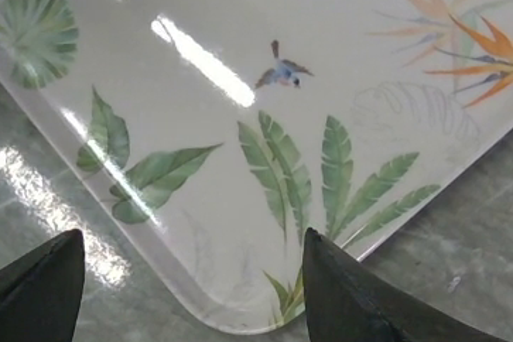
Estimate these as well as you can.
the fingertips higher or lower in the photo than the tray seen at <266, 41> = lower
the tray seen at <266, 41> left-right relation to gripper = right
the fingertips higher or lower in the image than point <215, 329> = higher
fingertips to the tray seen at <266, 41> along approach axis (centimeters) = 19.2
